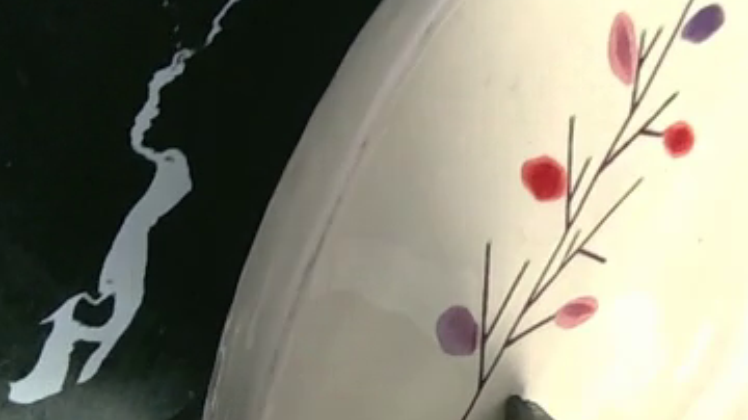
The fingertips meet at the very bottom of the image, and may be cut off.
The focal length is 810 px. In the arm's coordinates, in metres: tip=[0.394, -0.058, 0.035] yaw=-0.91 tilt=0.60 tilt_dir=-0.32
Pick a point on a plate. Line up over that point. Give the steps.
Plate: at (582, 169)
Spot straight below the gripper: (375, 412)
Offset right in the image ≈ 0.033 m
Offset up in the image ≈ 0.045 m
Image right, in the arm's axes = (cos(yaw), sin(yaw)) = (cos(-0.91), sin(-0.91)) = (0.614, -0.790)
Image up, in the arm's axes = (-sin(yaw), cos(yaw)) = (0.790, 0.614)
Move = offset right × image right + offset up × image up = 0.033 × (0.614, -0.790) + 0.045 × (0.790, 0.614) = (0.056, 0.002) m
New position = tip + move = (0.394, -0.058) + (0.056, 0.002) = (0.450, -0.056) m
Distance to move = √(0.056² + 0.002²) = 0.056 m
Already lined up (within 0.02 m)? 0.056 ≥ 0.02, so no
